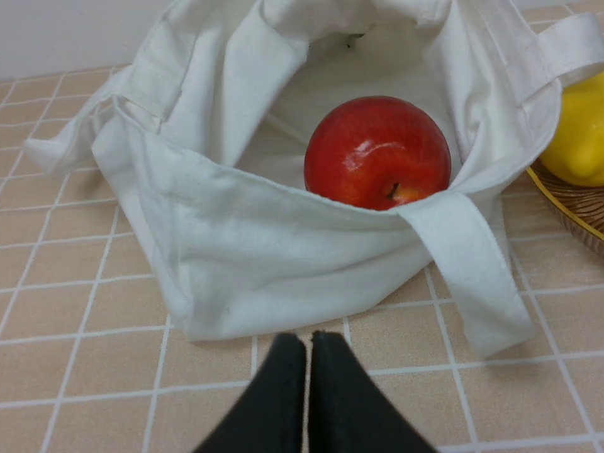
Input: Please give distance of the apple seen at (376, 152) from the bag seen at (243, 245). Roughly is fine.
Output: 4 in
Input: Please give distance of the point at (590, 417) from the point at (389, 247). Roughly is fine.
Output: 4 in
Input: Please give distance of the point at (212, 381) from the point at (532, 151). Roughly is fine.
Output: 7 in
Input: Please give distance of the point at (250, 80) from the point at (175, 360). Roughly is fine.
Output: 6 in
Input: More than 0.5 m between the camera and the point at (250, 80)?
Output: nope
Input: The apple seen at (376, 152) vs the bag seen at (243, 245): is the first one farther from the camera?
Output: yep
